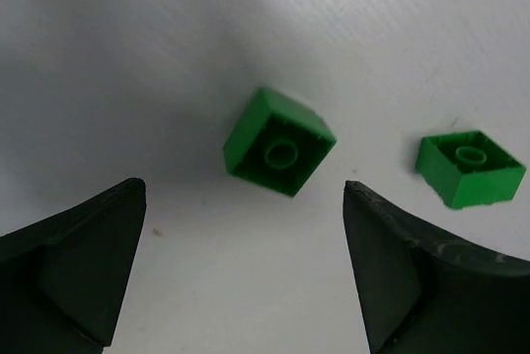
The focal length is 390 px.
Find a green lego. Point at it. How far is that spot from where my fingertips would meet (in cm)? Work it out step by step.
Where the fingertips would meet: at (242, 189), depth ≈ 14.9 cm
Green lego: at (277, 143), depth ≈ 14.8 cm
Forward = object depth − fingertip depth = 14.8 − 14.9 = -0.1 cm
Right of the fingertips ≈ 1.4 cm
Down from the fingertips ≈ -1.7 cm
Distance = √(forward² + right² + down²) = √((-0.1)² + 1.4² + (-1.7)²) = 2.2 cm
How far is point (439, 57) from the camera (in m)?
0.164
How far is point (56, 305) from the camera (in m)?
0.085
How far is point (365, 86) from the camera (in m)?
0.166
